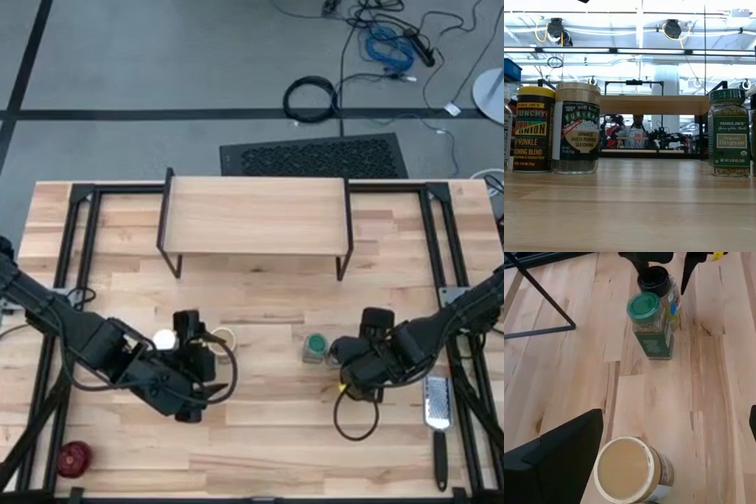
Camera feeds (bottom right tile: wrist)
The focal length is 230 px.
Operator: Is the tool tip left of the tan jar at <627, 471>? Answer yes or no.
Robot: No
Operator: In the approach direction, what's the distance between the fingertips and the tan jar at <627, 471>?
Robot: 0.07 meters or so.
